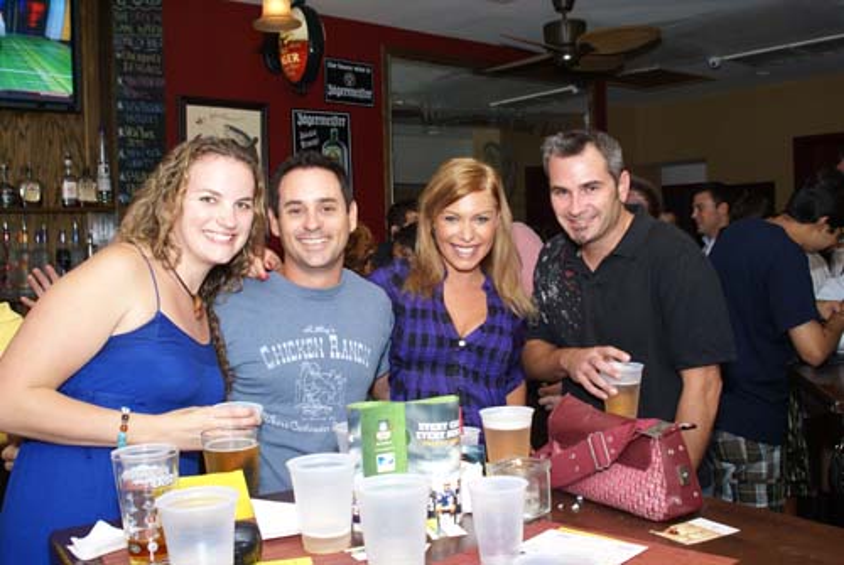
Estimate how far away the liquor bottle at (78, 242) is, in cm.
438.0
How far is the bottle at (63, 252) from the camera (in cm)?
435.0
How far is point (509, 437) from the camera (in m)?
1.423
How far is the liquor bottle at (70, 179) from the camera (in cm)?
456.0
